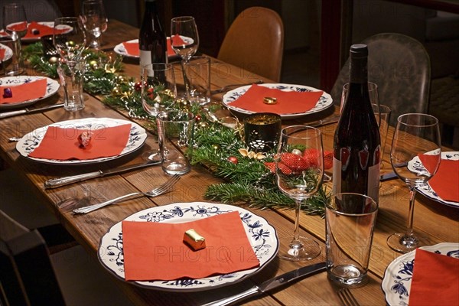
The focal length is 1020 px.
Prompt: What is the maximum extent of the wine glass @ (411, 168)? Measure in metres. Round it. Tell me briefly.
Response: 0.2 m end to end.

Prompt: Please estimate the real-world length of the white plate with blue pattern @ (189, 214), taking its longest visible dimension. Measure in metres. Round it. Tell me briefly.
Response: About 0.3 m.

Prompt: What distance separates the white plate with blue pattern @ (189, 214) from the camera? Measure in metres. Round it. Answer in a sentence.
Response: I'd say 1.7 m.

Prompt: How about the wine glass @ (411, 168), does it exceed 0.05 m across? Return a boolean.
Response: true

Prompt: Before the grasp: does the wine bottle @ (357, 135) fit within a 0.17 m grip aperture? Return a boolean.
Response: true

